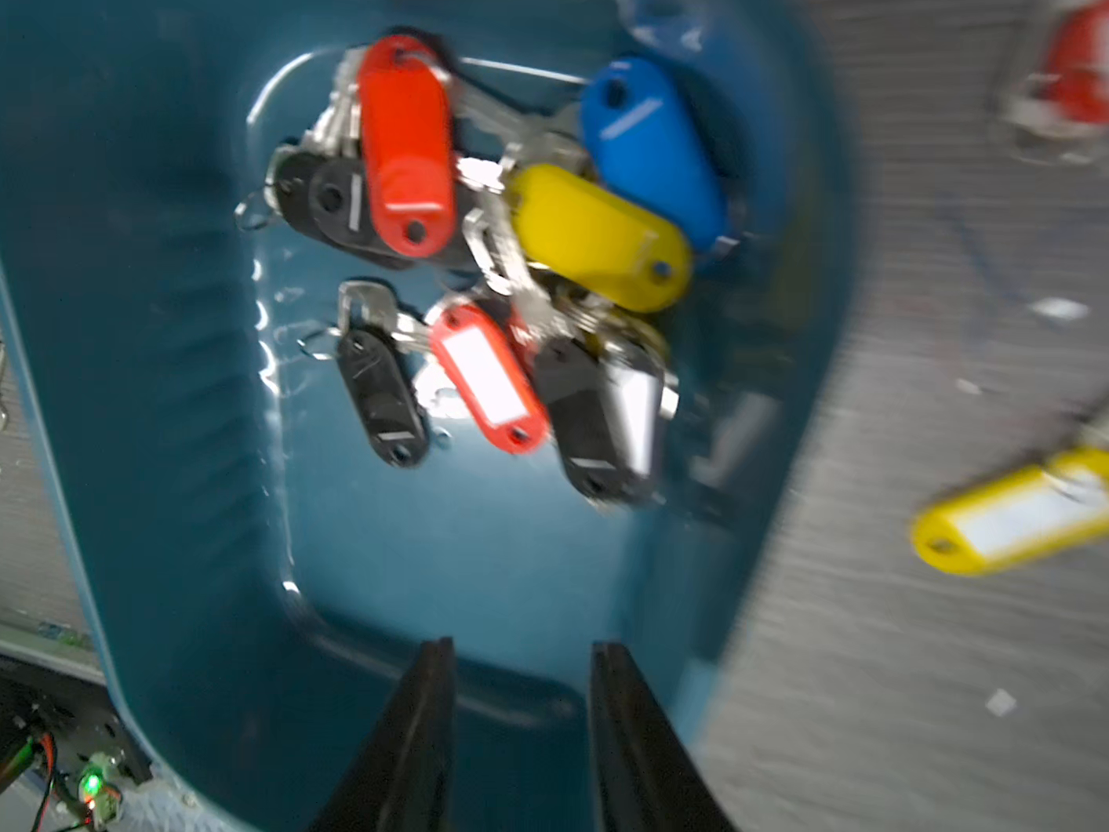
From the camera's view, is it untrue that the yellow fob @ (1052, 506) is not to the right of the yellow-tagged key @ (608, 245)?
Answer:
Yes
A curtain is lowered over the photo from its top edge. Which of the yellow-tagged key @ (608, 245) or the black-tagged key @ (378, 386) gets covered first?
Answer:
The yellow-tagged key
Horizontally speaking, is the yellow fob @ (1052, 506) between the yellow-tagged key @ (608, 245) and the left edge of the image?
Answer:
No
If each half of the frame held a separate inventory, which half's inventory, left or right, would contain the black-tagged key @ (378, 386)?
Answer:
Left
Trimming the picture strip by strip from its bottom, does the yellow fob @ (1052, 506) survive longer than the yellow-tagged key @ (608, 245)?
Answer:
No
